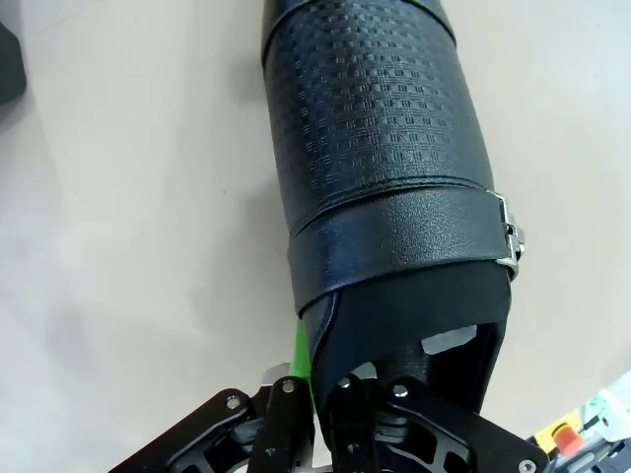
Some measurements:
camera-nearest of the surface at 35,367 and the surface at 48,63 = surface at 48,63
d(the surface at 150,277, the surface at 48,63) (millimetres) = 134
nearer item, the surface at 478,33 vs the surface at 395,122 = surface at 395,122
